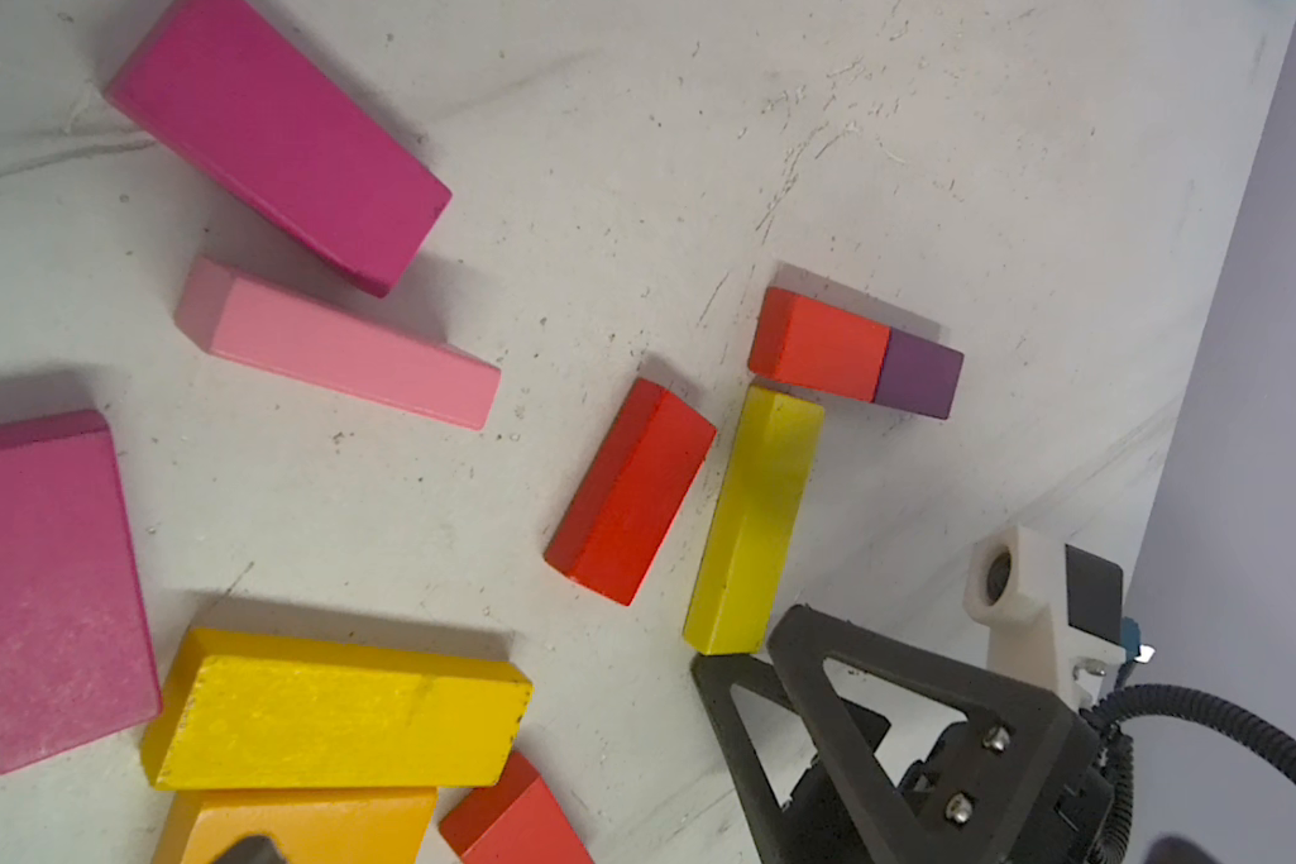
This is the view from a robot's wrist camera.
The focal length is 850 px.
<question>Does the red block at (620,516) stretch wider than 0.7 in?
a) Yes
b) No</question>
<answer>a) Yes</answer>
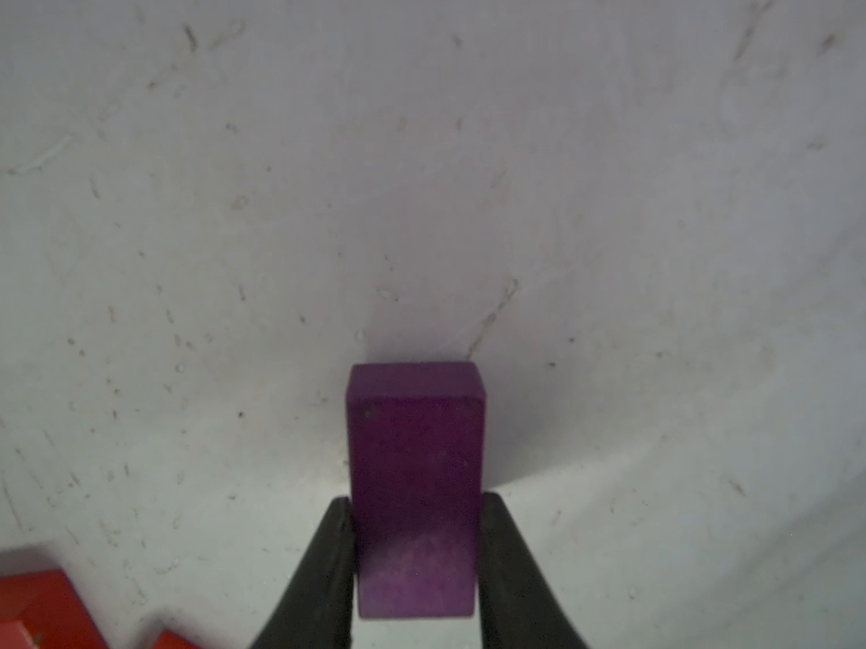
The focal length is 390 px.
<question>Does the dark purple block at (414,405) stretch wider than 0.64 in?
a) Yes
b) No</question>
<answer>a) Yes</answer>
